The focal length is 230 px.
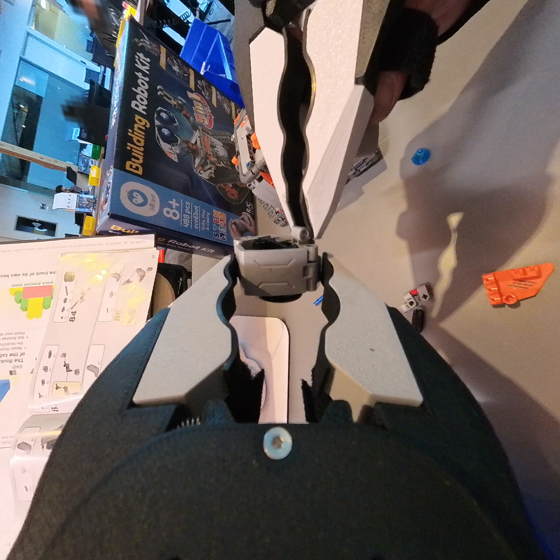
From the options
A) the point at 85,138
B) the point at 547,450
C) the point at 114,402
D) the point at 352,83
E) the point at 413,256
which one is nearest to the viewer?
the point at 114,402

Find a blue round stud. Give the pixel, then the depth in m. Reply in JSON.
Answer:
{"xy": [421, 156], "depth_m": 0.234}

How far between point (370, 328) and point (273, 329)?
0.966 feet

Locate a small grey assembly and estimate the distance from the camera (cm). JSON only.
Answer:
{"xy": [272, 269], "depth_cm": 11.7}

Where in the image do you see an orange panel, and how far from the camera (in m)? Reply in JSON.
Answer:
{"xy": [515, 283], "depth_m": 0.180}

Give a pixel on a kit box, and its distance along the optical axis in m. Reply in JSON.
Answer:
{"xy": [169, 151], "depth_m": 0.337}

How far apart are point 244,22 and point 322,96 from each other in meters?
0.071

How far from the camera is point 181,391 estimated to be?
0.063m

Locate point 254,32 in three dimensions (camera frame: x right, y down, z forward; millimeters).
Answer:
(-13, -124, 118)

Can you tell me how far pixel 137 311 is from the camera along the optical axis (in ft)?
0.869

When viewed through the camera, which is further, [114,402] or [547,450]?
[547,450]

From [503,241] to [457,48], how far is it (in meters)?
0.197

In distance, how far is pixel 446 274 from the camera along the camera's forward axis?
0.215 m

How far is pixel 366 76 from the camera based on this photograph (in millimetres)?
88

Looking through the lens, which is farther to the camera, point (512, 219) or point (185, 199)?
point (185, 199)

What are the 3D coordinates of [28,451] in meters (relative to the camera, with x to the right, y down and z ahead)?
(-0.252, 0.172, 0.235)

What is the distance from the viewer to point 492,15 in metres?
0.211

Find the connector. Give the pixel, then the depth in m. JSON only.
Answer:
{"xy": [301, 233], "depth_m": 0.122}

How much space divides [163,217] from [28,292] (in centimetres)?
18.2

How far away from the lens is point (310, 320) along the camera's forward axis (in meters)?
0.321

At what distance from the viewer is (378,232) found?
266 mm

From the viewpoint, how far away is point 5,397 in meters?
0.258
